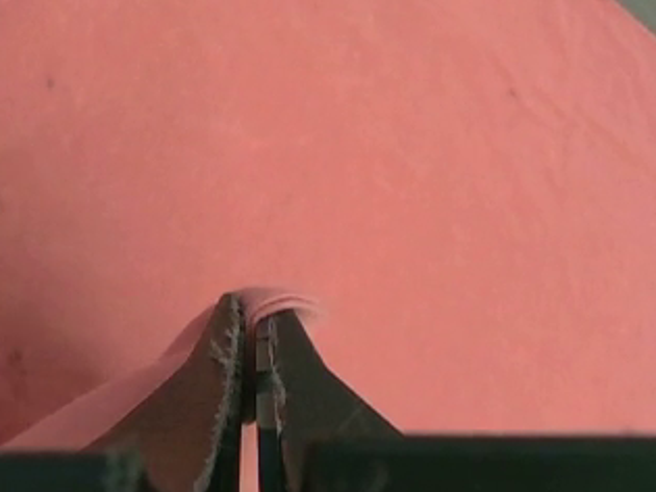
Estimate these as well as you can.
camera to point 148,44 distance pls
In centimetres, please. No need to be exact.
Roughly 35 centimetres.
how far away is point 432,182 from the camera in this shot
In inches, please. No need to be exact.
Its depth is about 18 inches.
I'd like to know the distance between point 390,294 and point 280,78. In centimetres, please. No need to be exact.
It comes to 13 centimetres.
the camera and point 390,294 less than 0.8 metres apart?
Yes.
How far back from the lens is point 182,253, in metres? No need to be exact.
Somewhere near 0.35 metres.
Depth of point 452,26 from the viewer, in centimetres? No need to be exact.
It's 49 centimetres away.
